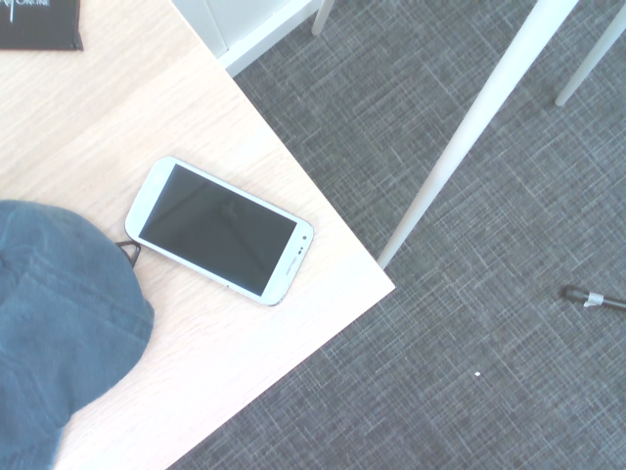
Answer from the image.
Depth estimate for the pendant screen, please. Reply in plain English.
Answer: I don't see the pendant screen anywhere in the frame.
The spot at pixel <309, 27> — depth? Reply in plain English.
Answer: About 48 in.
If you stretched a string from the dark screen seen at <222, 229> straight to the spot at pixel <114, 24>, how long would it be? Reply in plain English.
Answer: Straight line: 7 in.
